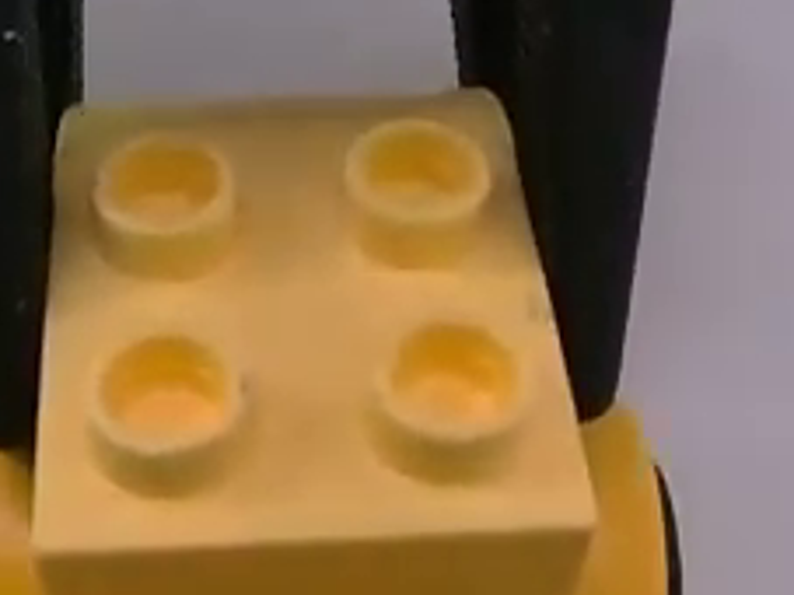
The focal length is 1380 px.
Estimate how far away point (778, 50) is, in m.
0.194
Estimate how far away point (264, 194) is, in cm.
9.7
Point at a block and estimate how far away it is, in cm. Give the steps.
Pixel: (313, 390)
Edge pixels: (41, 401), (565, 380)
Apparent size = sqrt((565 - 41)^2 + (401 - 380)^2) = 524 px
Real size ≈ 3.3 cm
Depth = focal length * real size / apparent size = 1380 * 3.3 / 524 = 8.7 cm
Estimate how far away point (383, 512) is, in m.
0.082
